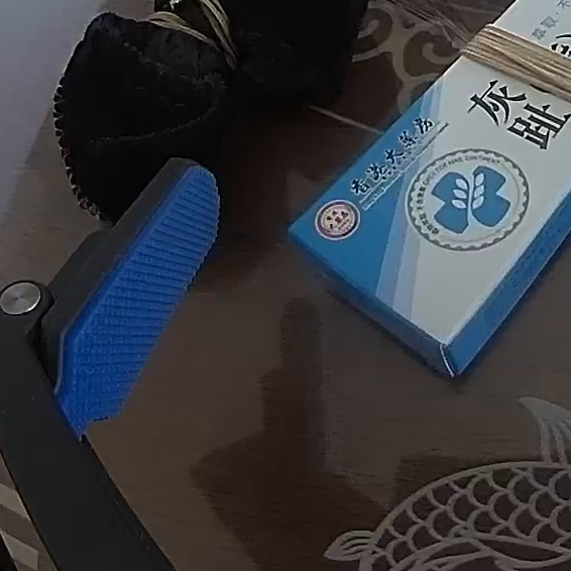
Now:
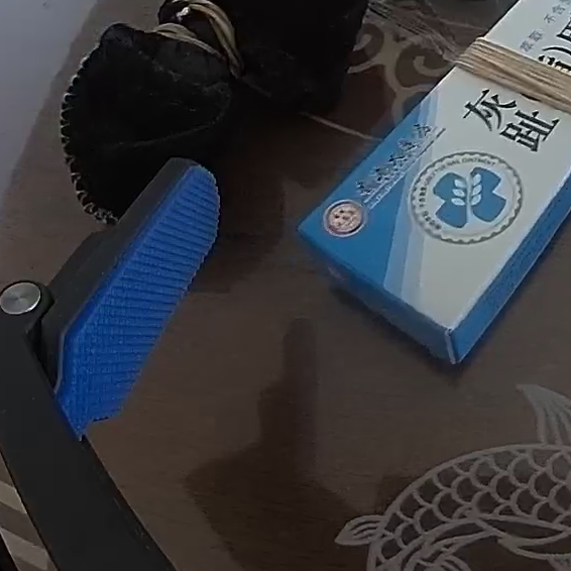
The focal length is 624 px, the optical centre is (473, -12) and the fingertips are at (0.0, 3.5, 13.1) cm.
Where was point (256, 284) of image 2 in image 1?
[258, 283]
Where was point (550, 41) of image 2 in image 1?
[564, 28]
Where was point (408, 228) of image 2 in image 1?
[404, 232]
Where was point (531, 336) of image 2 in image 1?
[538, 345]
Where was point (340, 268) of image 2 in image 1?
[331, 273]
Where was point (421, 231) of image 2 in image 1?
[417, 236]
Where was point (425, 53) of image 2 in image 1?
[434, 40]
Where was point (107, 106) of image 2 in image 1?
[96, 100]
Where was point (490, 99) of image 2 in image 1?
[498, 91]
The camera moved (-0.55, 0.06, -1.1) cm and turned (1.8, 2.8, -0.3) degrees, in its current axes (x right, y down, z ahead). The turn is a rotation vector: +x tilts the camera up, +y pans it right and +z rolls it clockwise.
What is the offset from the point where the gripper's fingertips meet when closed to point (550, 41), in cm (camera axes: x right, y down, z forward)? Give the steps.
In image 1: (564, 28)
Lens distortion: small
With the camera's turn undone = (564, 28) rotated by (-1.8, -2.8, 0.3) degrees = (533, 48)
Parallax in x = 533 - 550 = -17 px
Pixels from centre = 533 - 473 = 60 px
Depth = (focal length * move right - pixels from centre * move ahead) / parallax = (624 * (-0.55) - 60 * (-1.1)) / (-17) = (-343.2 - (-66)) / (-17) = -277.2 / (-17) = 16.3 cm
Right of the camera = (x - centre x) * depth / focal length = (550 - 473) * 16.3 / 624 = 2.0 cm
Down from the camera = (y - centre y) * depth / focal length = (41 - (-12)) * 16.3 / 624 = 1.4 cm
From the fingertips = (right, down, depth) - fingertips = (2.0, 1.4, 16.3) - (0.0, 3.5, 13.1) = (2.0, -2.1, 3.2) cm
Would the fingertips close on that exact spot? no
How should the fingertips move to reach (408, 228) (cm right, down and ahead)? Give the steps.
In image 1: (404, 232)
Lens distortion: noticeable, but triangulation still works here
With the camera's turn undone = (404, 232) rotated by (-1.8, -2.8, 0.3) degrees = (370, 256)
Parallax in x = 370 - 408 = -38 px
Pixels from centre = 370 - 473 = -103 px
Depth = (focal length * move right - pixels from centre * move ahead) / parallax = (624 * (-0.55) - (-103) * (-1.1)) / (-38) = (-343.2 - 113.3) / (-38) = -456.5 / (-38) = 12.0 cm
Right of the camera ~ -1.3 cm
Down from the camera ~ 4.9 cm
From the fingertips = (right, down, depth) - fingertips = (-1.3, 4.9, 12.0) - (0.0, 3.5, 13.1) = (-1.3, 1.4, -1.1) cm
Would the fingertips close on that exact spot? maybe
